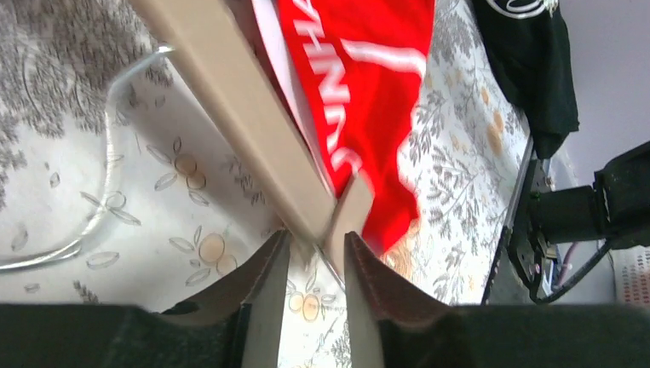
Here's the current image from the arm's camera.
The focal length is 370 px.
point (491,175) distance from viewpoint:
39.7 cm
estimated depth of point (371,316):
6.9 cm
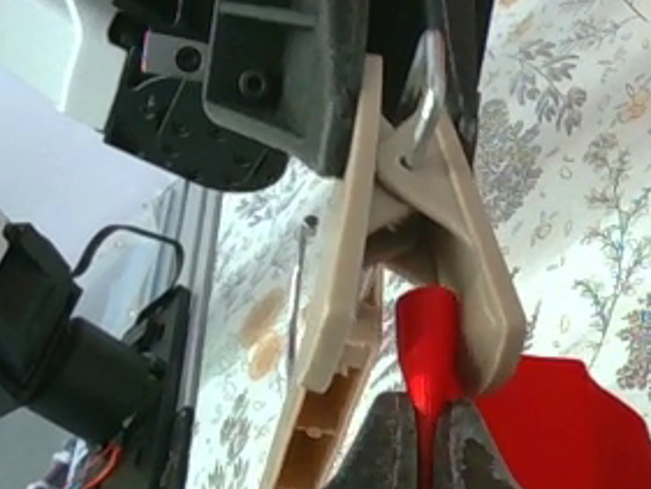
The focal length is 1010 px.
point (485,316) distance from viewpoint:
14.4 cm
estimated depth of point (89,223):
92.4 cm
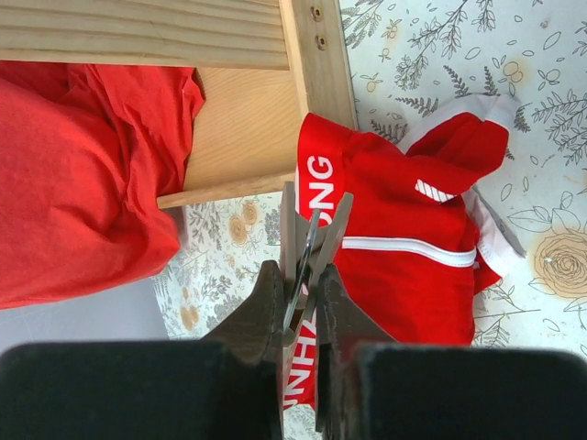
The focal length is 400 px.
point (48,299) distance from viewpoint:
54.5 cm
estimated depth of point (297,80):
30.2 cm
